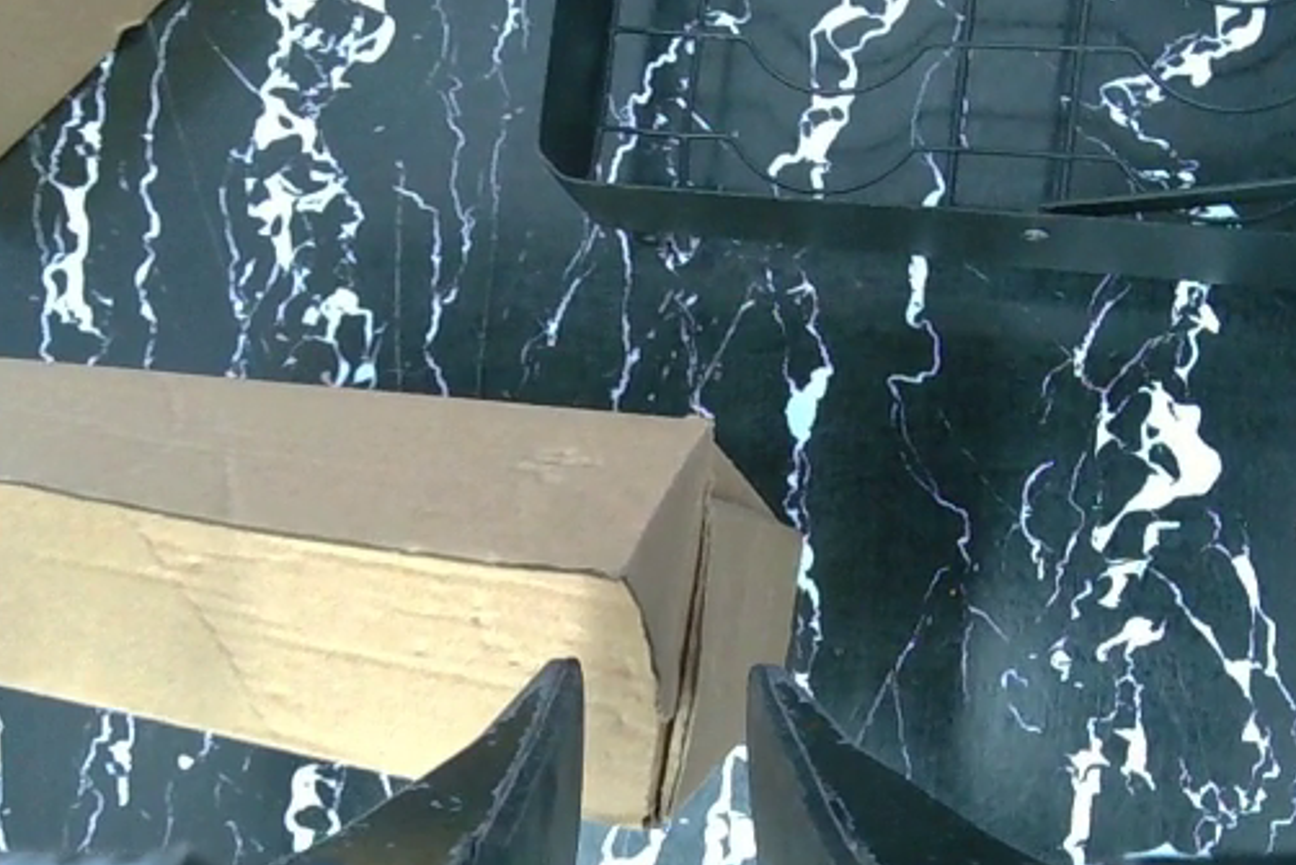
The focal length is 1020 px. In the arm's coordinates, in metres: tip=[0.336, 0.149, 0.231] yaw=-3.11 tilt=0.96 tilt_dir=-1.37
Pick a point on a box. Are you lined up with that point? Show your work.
Box: at (225, 543)
Going straight down, the gripper lands at: (711, 672)
Offset right in the picture ≈ -0.089 m
Offset up in the picture ≈ 0.025 m
Picture right, in the arm's axes = (cos(yaw), sin(yaw)) = (cos(-3.11), sin(-3.11)) = (-1.000, -0.032)
Picture up, in the arm's axes = (-sin(yaw), cos(yaw)) = (0.032, -1.000)
Move = offset right × picture right + offset up × picture up = -0.089 × (-1.000, -0.032) + 0.025 × (0.032, -1.000) = (0.090, -0.022) m
Target = tip + move = (0.336, 0.149) + (0.090, -0.022) = (0.426, 0.127) m
Length of the move = √(0.090² + (-0.022)²) = 0.093 m
Lined up (within 0.02 m)? 0.093 ≥ 0.02, so no
